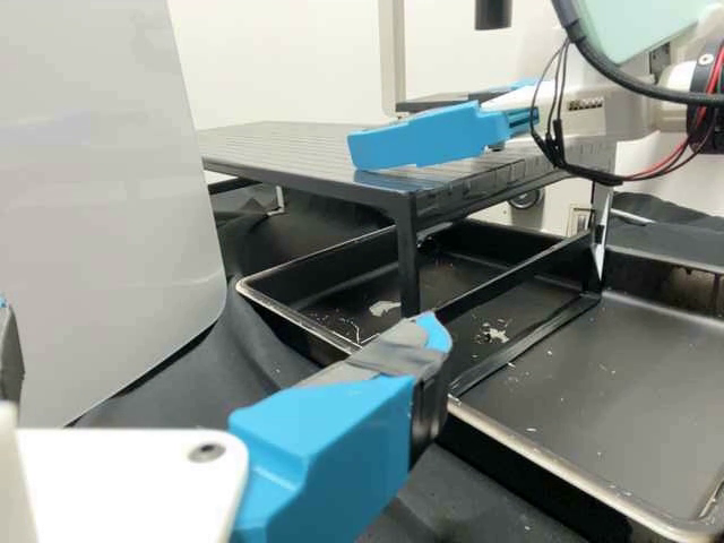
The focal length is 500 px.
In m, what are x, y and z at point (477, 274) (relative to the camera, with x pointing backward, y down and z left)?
(-0.517, 0.001, -0.121)

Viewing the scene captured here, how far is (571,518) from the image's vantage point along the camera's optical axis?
22.9 cm

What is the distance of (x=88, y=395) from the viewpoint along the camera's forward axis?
1.217ft

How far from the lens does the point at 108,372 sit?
383 millimetres

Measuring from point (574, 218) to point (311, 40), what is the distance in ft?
2.092

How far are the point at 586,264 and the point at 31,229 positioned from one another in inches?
16.56

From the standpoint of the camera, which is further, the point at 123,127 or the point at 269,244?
the point at 269,244

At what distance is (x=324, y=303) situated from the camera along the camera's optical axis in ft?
1.612

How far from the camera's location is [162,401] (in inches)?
14.61

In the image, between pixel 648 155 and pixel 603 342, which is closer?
pixel 603 342

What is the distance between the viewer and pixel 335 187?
32.1 cm

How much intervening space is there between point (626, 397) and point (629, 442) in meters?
0.043

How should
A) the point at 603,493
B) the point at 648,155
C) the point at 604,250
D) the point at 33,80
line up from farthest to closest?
the point at 648,155 > the point at 604,250 > the point at 33,80 > the point at 603,493

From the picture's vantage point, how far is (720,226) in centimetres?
56.1

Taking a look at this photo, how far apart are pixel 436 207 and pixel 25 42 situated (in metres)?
0.267

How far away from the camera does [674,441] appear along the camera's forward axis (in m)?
0.286

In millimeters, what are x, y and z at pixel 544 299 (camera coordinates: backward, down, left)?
(-452, 23, -165)

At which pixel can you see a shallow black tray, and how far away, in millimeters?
(587,395), 328 millimeters
